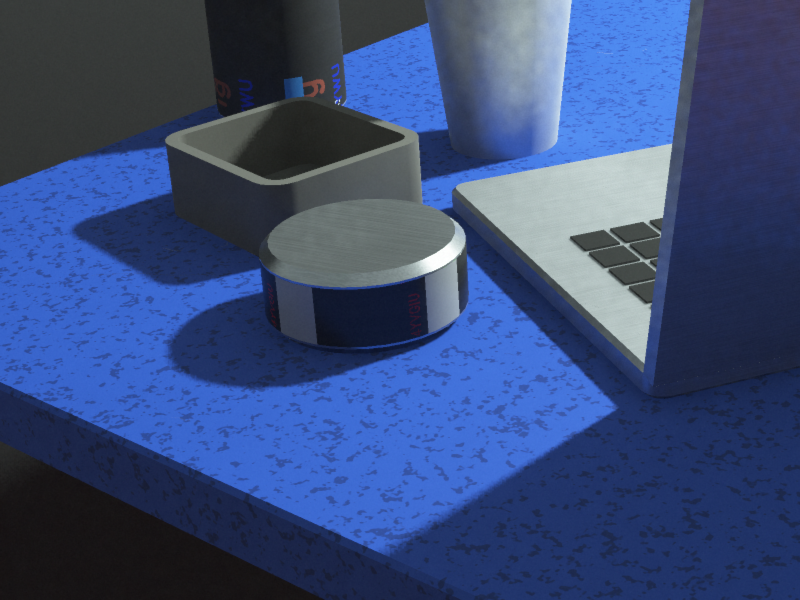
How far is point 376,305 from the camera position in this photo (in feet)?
2.020

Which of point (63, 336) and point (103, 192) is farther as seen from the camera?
point (103, 192)

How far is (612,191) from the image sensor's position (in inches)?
28.88

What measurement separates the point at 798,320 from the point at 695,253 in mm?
62

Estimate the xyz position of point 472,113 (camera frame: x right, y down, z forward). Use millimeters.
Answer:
(37, -95, 806)

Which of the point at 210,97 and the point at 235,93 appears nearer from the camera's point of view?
the point at 235,93

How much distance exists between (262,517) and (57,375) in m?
0.136

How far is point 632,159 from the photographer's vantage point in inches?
30.29

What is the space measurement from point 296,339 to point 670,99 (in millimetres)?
340

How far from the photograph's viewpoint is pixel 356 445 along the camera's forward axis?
1.852 feet

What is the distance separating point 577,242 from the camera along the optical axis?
0.681 metres

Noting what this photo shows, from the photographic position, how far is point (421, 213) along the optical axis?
664 millimetres

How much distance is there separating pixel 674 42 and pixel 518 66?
22.6 centimetres

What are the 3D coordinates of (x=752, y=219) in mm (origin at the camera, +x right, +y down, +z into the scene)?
(120, -27, 540)

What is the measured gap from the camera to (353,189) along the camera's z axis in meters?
0.723

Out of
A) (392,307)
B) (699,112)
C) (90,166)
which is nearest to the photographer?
(699,112)

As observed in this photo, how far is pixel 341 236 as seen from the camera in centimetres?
64.8
